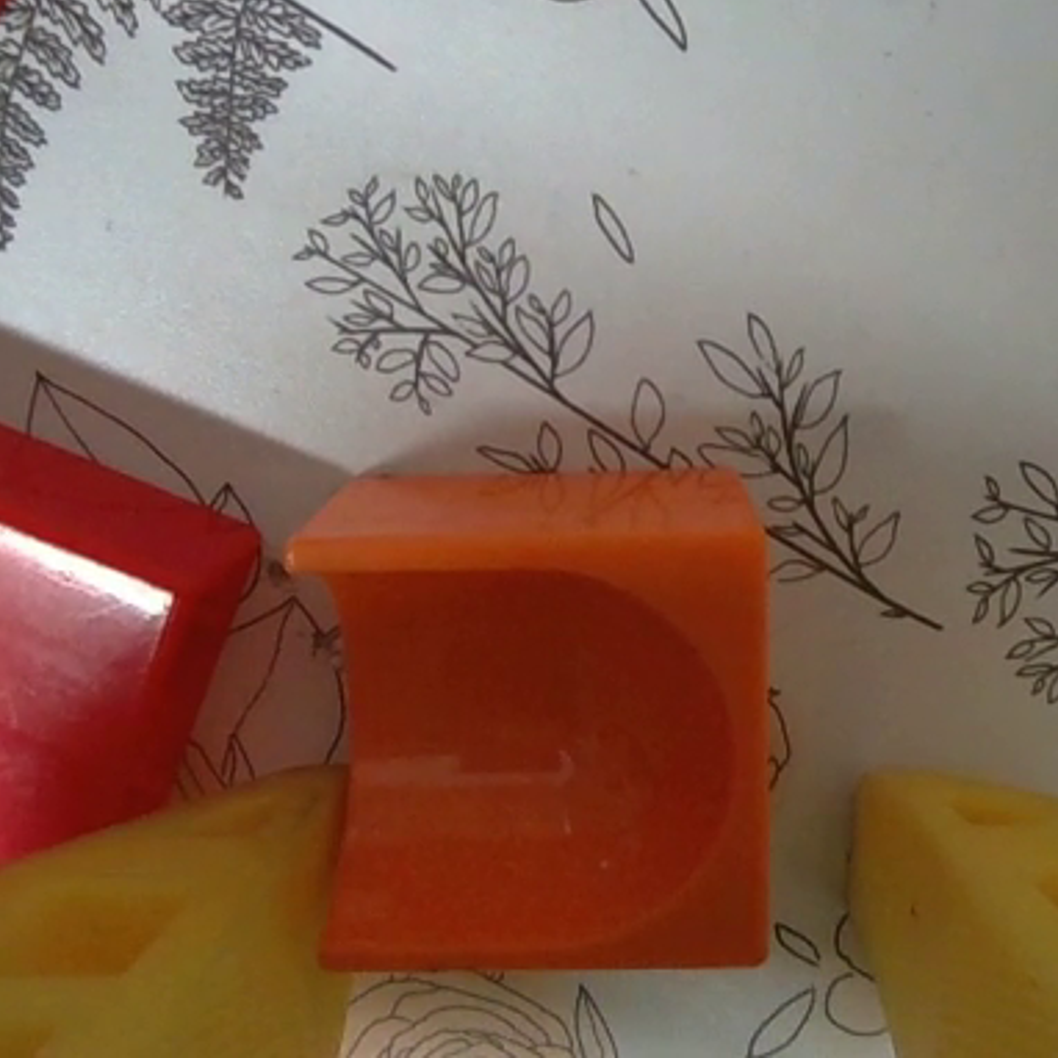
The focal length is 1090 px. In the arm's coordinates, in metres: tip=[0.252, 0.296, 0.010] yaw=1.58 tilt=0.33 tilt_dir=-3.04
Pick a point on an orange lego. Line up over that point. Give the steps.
Orange lego: at (558, 810)
Spot straight below the gripper: (614, 804)
Gap right in the picture ~ -0.003 m
Gap up in the picture ~ 0.008 m
Picture right, in the arm's axes = (cos(yaw), sin(yaw)) = (cos(1.58), sin(1.58)) = (-0.009, 1.000)
Picture up, in the arm's axes = (-sin(yaw), cos(yaw)) = (-1.000, -0.009)
Move = gap right * picture right + gap up * picture up = -0.003 * (-0.009, 1.000) + 0.008 * (-1.000, -0.009) = (-0.008, -0.003) m
Target = tip + move = (0.252, 0.296) + (-0.008, -0.003) = (0.244, 0.293) m
Length of the move = sqrt((-0.008)**2 + (-0.003)**2) = 0.009 m
Lined up before moving (within 0.02 m)? 0.009 < 0.02, so yes
